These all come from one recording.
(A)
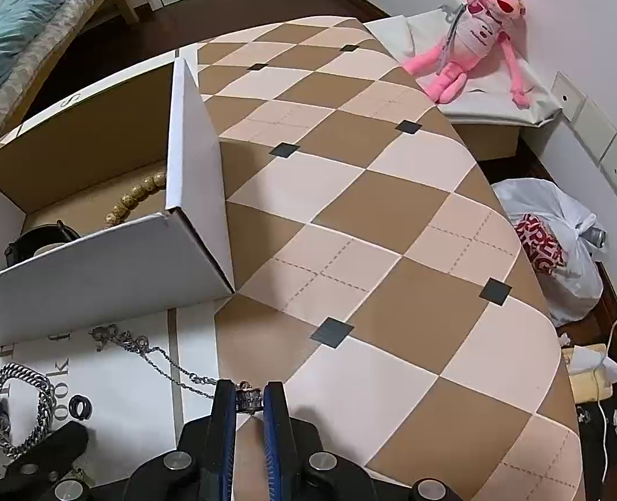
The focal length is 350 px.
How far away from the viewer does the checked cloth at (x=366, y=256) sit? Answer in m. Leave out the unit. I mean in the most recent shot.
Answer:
0.172
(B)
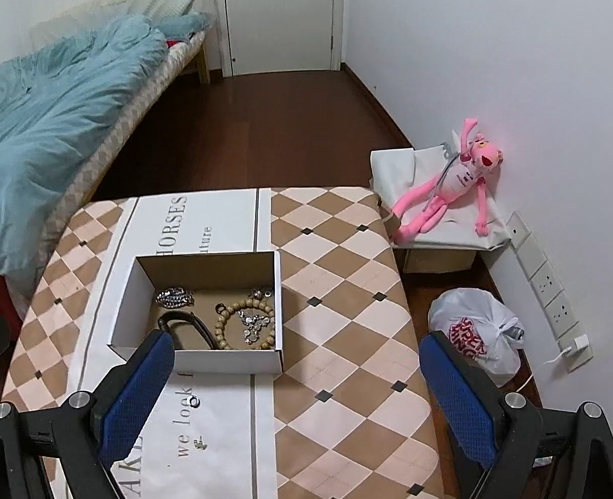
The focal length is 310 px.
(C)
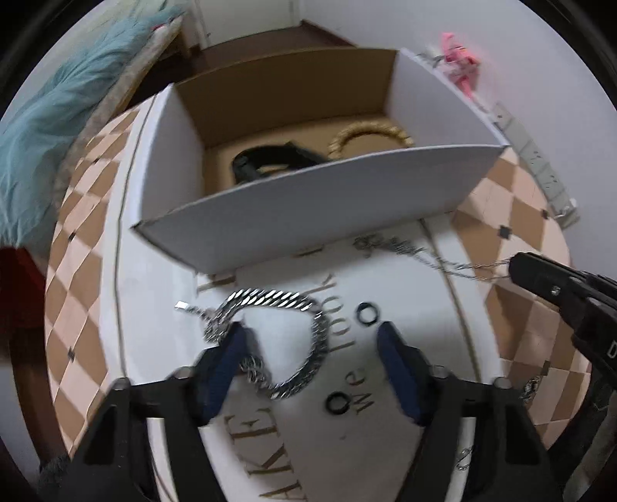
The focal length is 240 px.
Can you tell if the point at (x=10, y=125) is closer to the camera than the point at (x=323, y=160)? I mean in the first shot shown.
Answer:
no
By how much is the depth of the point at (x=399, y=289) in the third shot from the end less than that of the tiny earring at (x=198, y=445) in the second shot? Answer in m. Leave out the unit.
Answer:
0.105
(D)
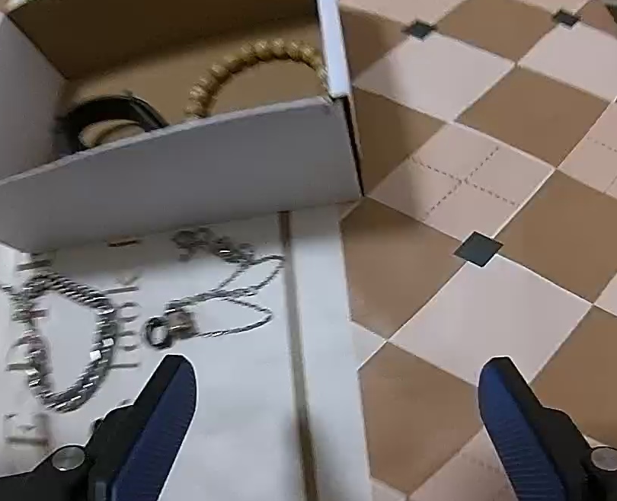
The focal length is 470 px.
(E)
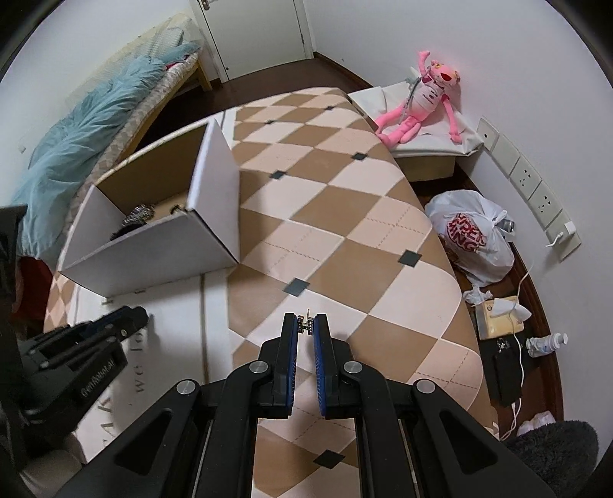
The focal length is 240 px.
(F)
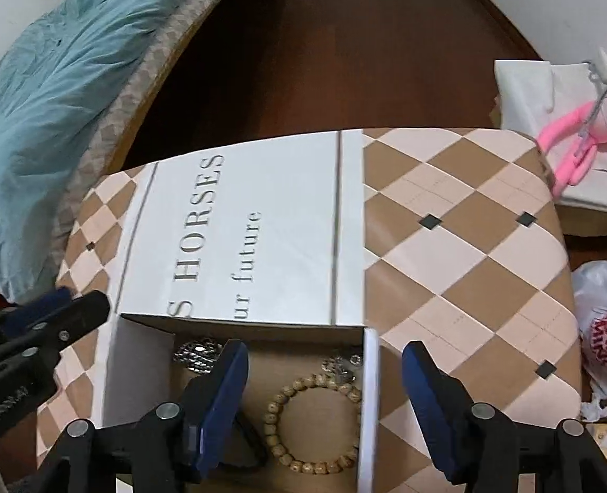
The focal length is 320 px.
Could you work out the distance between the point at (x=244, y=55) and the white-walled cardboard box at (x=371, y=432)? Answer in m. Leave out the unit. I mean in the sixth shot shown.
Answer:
1.488
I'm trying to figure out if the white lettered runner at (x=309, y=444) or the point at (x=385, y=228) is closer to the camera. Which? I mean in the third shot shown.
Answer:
white lettered runner at (x=309, y=444)
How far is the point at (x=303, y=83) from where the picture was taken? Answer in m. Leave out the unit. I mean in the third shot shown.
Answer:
0.141
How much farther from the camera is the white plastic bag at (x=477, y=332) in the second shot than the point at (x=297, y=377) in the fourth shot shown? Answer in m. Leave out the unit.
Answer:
0.444
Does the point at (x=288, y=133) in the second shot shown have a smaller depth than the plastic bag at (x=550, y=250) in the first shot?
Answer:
no
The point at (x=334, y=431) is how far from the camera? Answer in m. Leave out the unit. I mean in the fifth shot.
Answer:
0.115
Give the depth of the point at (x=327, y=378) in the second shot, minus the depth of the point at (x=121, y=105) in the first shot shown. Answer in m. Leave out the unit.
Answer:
0.142
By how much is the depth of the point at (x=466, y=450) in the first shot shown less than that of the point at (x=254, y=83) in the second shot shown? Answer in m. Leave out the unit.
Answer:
1.913
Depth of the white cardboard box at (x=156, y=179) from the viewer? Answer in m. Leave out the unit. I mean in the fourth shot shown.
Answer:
0.160
